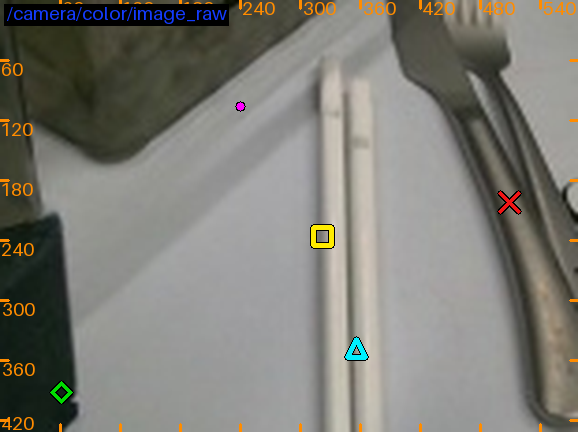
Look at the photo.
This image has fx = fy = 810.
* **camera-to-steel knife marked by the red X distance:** 0.236 metres
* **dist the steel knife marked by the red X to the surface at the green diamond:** 0.170 metres
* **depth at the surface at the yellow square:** 0.229 metres
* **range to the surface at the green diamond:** 0.095 metres
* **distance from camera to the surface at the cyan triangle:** 0.204 metres
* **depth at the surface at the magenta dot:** 0.266 metres
